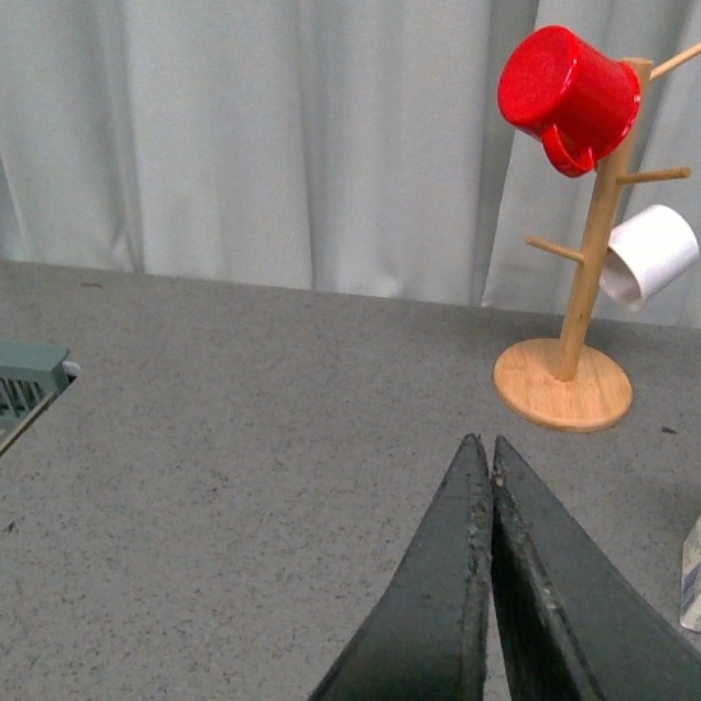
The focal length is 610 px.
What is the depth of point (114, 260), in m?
0.72
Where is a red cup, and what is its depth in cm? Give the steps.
Location: (568, 97)
Opposite edges: (520, 44), (618, 143)
Apparent span = sqrt((618 - 520)^2 + (143 - 44)^2) = 139 px
Physical span ≈ 9.3 cm
Distance from the camera = focal length * physical span / apparent span = 610 * 9.3 / 139 = 40.8 cm
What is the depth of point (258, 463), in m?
0.48
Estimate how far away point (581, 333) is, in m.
0.54
